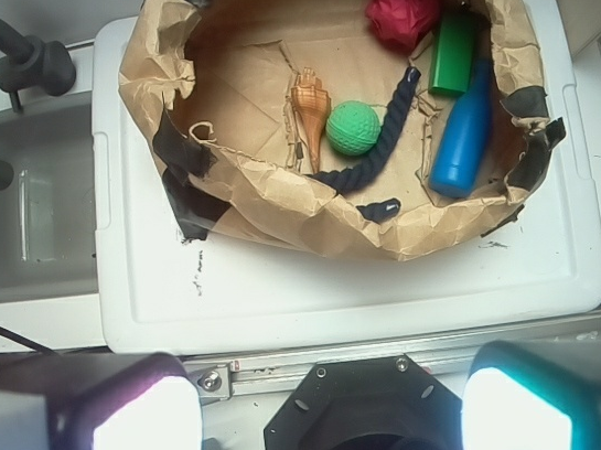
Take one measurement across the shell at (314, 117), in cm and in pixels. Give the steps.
Physical size ≈ 2.4 cm
Edge pixels: (299, 123), (329, 113)
Size in pixels = √((329 - 299)² + (123 - 113)²) = 32 px
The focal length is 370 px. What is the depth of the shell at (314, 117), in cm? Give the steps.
Depth = focal length × physical size / size in pixels = 370 × 2.4 / 32 = 27.8 cm
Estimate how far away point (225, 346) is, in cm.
28.5
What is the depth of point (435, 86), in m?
0.283
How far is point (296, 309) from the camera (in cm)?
28.6
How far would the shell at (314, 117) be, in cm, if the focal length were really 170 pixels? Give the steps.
Depth = focal length × physical size / size in pixels = 170 × 2.4 / 32 = 12.8 cm
